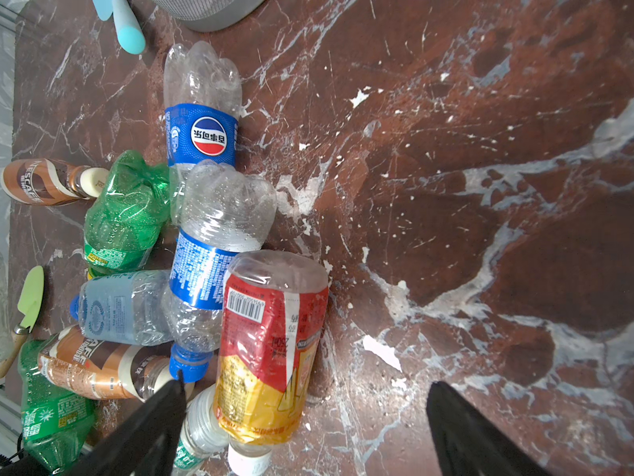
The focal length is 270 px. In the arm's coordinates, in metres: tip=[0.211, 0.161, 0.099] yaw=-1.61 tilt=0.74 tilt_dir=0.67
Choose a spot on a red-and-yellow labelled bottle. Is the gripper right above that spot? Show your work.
Red-and-yellow labelled bottle: at (274, 342)
Spot straight below the gripper: (372, 332)
Offset right in the picture ≈ -0.038 m
Offset up in the picture ≈ 0.002 m
Picture right, in the arm's axes = (cos(yaw), sin(yaw)) = (cos(-1.61), sin(-1.61)) = (-0.039, -0.999)
Picture up, in the arm's axes = (-sin(yaw), cos(yaw)) = (0.999, -0.039)
Move = offset right × picture right + offset up × picture up = -0.038 × (-0.039, -0.999) + 0.002 × (0.999, -0.039) = (0.003, 0.038) m
Target = tip + move = (0.211, 0.161) + (0.003, 0.038) = (0.214, 0.199) m
Distance to move = √(0.003² + 0.038²) = 0.038 m
Lined up (within 0.02 m)? 0.038 ≥ 0.02, so no
